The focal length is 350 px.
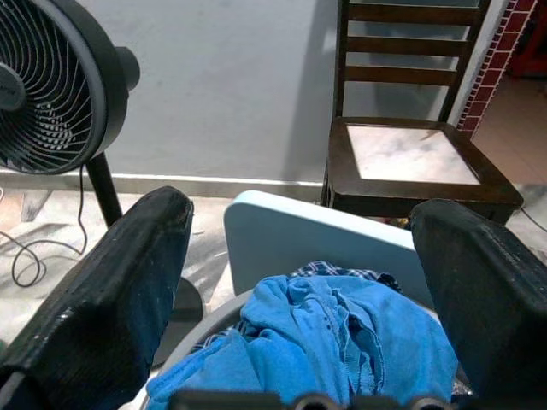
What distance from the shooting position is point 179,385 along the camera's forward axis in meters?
0.261

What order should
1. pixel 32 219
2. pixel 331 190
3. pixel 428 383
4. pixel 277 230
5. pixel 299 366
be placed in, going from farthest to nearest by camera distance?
1. pixel 32 219
2. pixel 331 190
3. pixel 277 230
4. pixel 428 383
5. pixel 299 366

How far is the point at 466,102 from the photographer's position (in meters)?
1.096

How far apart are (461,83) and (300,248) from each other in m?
0.855

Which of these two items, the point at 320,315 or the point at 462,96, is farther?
the point at 462,96

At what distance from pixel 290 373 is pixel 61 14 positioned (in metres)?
0.467

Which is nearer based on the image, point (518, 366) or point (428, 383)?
point (518, 366)

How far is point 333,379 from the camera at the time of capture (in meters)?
0.227

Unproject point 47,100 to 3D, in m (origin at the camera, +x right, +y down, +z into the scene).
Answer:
(-0.304, -0.135, 0.458)

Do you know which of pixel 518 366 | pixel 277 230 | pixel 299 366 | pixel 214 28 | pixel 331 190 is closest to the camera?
pixel 518 366

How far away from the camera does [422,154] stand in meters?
0.895

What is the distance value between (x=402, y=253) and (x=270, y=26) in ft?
2.811

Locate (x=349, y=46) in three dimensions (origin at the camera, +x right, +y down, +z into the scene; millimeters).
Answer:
(206, -427, 950)

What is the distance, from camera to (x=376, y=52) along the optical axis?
958mm

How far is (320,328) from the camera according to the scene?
0.258 meters

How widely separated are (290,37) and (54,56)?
2.383ft

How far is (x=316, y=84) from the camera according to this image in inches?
43.06

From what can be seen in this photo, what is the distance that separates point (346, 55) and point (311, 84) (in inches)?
6.43

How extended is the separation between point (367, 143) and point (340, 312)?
72.5cm

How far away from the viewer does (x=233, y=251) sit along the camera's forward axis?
45.1 cm

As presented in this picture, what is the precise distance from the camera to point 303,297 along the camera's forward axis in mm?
309

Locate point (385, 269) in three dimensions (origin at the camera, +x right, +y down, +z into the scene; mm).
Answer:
(120, 74, 372)

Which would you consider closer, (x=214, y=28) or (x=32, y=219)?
(x=214, y=28)
